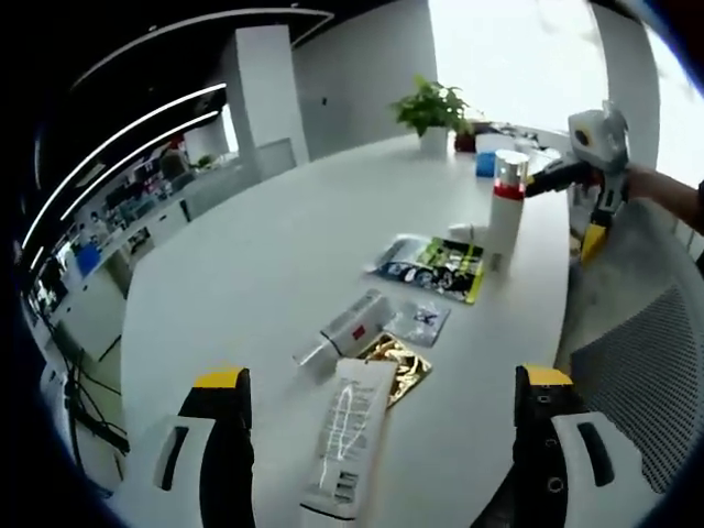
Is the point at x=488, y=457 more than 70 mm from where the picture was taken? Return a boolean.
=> True
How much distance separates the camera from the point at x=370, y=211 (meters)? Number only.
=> 0.499
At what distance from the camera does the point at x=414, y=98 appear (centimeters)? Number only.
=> 80.6
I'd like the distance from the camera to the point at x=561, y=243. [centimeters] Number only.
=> 33.2
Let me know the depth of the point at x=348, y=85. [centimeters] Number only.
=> 217.2
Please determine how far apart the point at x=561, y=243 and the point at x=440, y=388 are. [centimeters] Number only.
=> 35.5
